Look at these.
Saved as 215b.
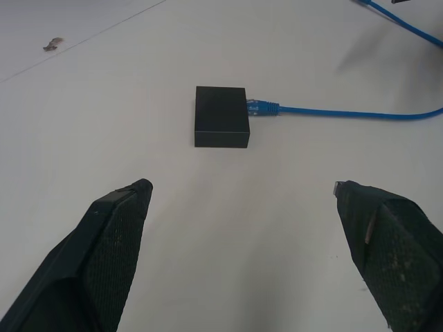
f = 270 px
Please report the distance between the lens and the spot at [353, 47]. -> It's about 328 mm away.
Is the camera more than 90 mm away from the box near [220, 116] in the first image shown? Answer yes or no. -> yes
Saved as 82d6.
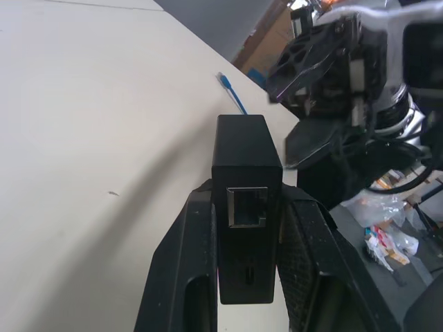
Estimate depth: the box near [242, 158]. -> Looks like 77 mm.
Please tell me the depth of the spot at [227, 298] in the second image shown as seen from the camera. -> 89 mm, roughly.
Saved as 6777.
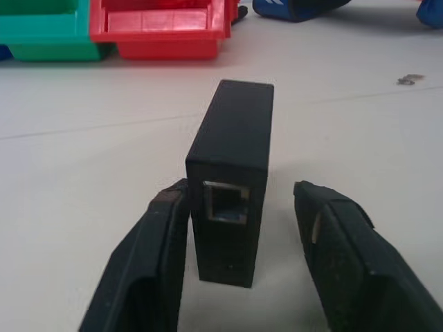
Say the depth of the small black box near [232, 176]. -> Approximately 75 mm.
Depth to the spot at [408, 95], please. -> 203 mm from the camera.
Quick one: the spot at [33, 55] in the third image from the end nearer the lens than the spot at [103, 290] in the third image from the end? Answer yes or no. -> no
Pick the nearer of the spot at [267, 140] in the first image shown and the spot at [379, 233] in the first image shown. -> The spot at [379, 233] in the first image shown is nearer.
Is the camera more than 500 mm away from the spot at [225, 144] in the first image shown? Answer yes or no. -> no
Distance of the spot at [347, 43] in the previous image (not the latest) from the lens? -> Depth: 152 mm.
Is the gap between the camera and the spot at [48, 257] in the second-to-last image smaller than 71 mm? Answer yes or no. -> no
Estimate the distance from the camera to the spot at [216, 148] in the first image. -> Maybe 222 mm.
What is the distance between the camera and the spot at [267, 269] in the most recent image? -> 97 mm, roughly.
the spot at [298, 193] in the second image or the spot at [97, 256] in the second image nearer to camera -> Looks like the spot at [298, 193] in the second image.
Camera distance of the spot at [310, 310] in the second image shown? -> That's 62 mm.
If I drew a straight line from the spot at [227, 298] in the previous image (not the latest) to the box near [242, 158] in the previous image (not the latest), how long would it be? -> They're about 47 mm apart.
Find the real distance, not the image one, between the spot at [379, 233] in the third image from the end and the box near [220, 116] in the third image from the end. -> Just about 164 mm.
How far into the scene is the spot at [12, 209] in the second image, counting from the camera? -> 147 mm or so.
